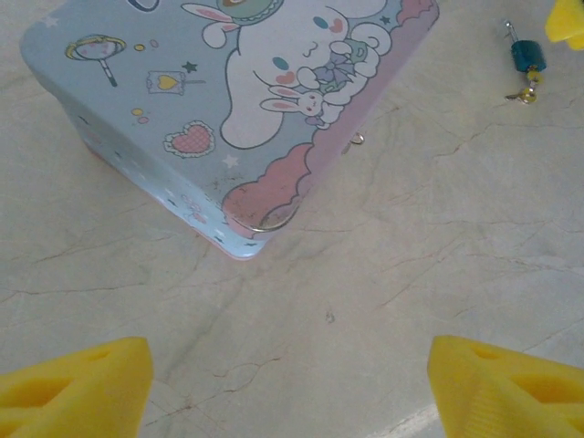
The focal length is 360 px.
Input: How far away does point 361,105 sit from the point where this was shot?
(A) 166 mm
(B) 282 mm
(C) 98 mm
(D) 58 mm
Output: A
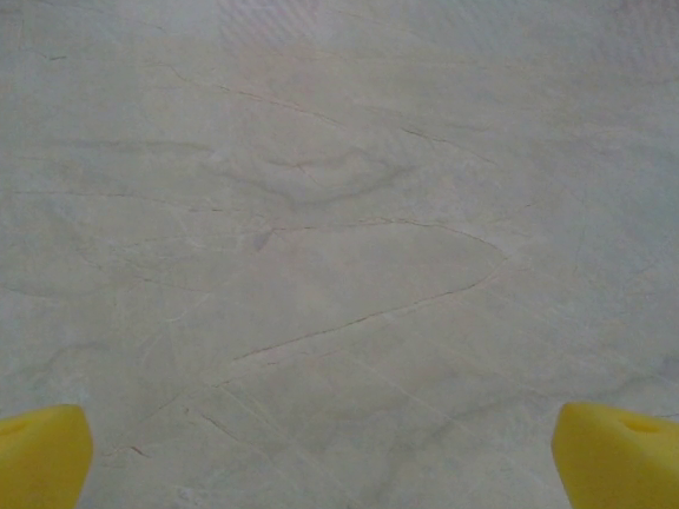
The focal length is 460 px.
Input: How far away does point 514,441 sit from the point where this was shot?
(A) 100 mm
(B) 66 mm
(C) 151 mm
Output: C
